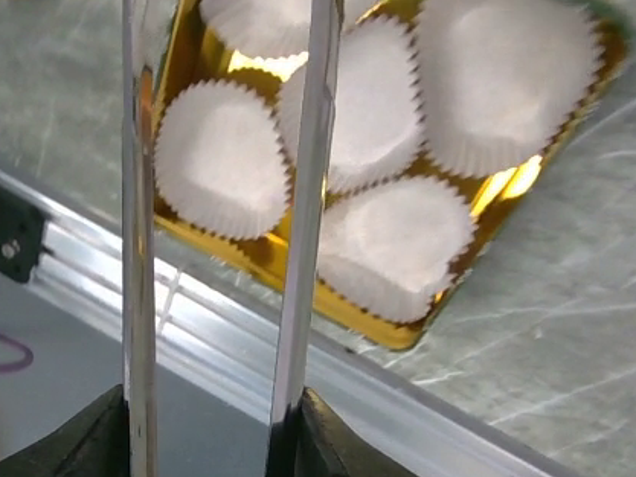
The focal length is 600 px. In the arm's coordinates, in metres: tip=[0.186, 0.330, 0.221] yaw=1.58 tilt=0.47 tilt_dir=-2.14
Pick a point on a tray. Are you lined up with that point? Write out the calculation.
Tray: pixel (199, 57)
Spot straight below the gripper: (373, 159)
Offset right in the image ≈ -0.091 m
Offset up in the image ≈ 0.039 m
Image right, in the arm's axes = (cos(yaw), sin(yaw)) = (cos(1.58), sin(1.58)) = (-0.009, 1.000)
Image up, in the arm's axes = (-sin(yaw), cos(yaw)) = (-1.000, -0.009)
Move = offset right · image right + offset up · image up = -0.091 · (-0.009, 1.000) + 0.039 · (-1.000, -0.009) = (-0.038, -0.091) m
Target = tip + move = (0.186, 0.330) + (-0.038, -0.091) = (0.148, 0.239) m
Distance to move = √((-0.038)² + (-0.091)²) = 0.099 m
Lined up (within 0.02 m)? 0.099 ≥ 0.02, so no
